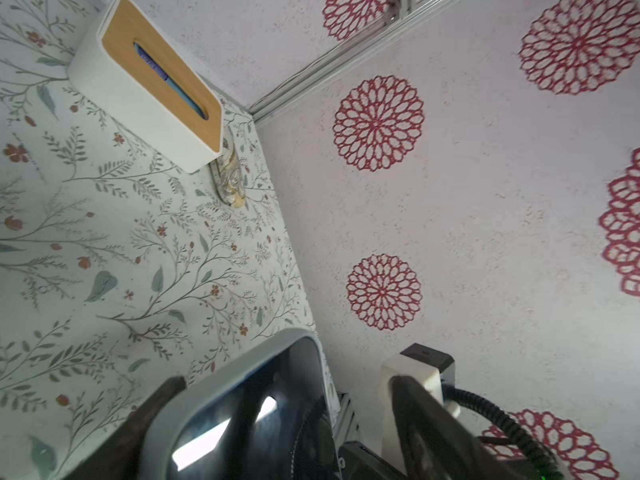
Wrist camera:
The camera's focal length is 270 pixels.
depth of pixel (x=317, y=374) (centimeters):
13
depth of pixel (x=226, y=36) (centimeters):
51
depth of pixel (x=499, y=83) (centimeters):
58
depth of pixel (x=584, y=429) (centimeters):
56
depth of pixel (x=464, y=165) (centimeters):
61
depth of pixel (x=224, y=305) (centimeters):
38
